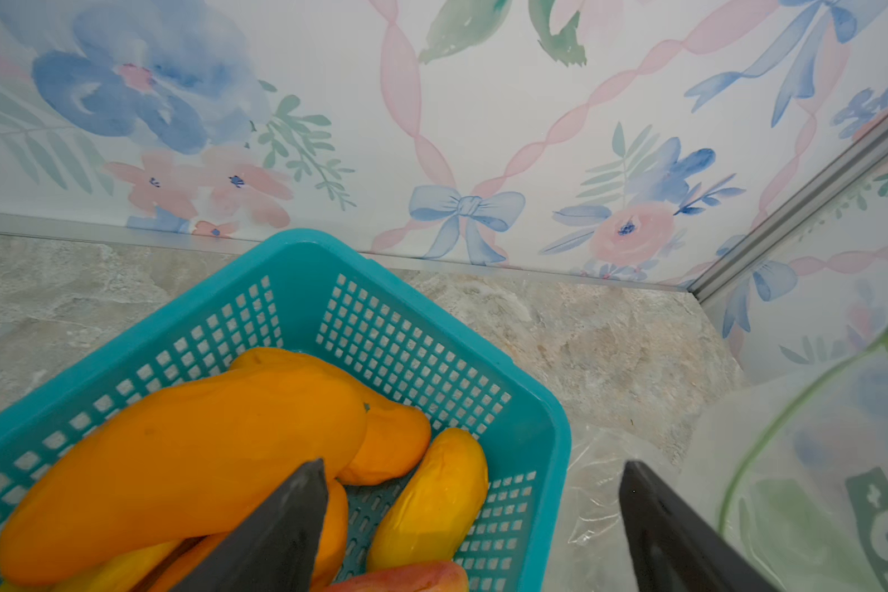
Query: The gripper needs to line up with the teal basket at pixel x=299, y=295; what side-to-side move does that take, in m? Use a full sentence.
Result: The left/right displacement of the teal basket at pixel x=299, y=295 relative to the tool tip is 0.14 meters to the left.
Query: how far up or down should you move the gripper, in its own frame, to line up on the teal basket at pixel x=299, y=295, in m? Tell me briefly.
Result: You'd move 0.07 meters down.
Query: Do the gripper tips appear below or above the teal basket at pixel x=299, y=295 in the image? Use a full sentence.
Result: In the image, the gripper tips are below the teal basket at pixel x=299, y=295.
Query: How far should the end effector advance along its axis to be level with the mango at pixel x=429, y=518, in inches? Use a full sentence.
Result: The remaining forward travel before the fingers are even with the mango at pixel x=429, y=518 is 4 inches.
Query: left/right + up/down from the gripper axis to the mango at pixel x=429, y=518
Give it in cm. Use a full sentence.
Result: Move the gripper 3 centimeters to the left and 17 centimeters down.
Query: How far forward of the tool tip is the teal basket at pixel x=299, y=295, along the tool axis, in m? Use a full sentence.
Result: In the gripper's forward direction, the gap from the tips to the teal basket at pixel x=299, y=295 measures 0.20 meters.
